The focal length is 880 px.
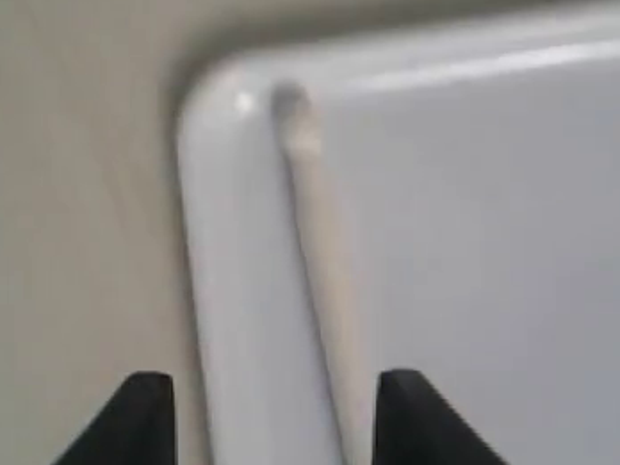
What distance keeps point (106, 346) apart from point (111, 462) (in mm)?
222

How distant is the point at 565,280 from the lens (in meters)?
0.292

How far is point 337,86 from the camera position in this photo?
30.0 cm

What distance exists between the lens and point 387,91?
11.75 inches

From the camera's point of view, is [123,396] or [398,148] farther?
[398,148]

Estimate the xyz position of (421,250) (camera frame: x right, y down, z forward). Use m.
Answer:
(0.037, 0.006, 0.296)

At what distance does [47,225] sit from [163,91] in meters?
0.063

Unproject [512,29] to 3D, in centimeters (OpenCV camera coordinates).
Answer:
(6.7, -6.7, 29.2)

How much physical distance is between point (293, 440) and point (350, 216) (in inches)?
3.05

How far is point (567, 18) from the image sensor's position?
0.959 ft

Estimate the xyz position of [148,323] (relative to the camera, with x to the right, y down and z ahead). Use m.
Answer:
(-0.056, 0.032, 0.305)

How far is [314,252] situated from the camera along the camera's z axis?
29.8cm

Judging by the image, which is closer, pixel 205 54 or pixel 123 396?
pixel 123 396

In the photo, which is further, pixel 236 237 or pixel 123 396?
pixel 236 237

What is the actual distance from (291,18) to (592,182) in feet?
0.377

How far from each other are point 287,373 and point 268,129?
8.3 cm

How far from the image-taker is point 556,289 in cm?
29.2

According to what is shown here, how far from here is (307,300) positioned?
0.299 meters

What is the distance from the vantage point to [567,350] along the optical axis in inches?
11.44

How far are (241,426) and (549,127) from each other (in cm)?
14.3

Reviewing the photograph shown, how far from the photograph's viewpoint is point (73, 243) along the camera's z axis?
0.310 metres
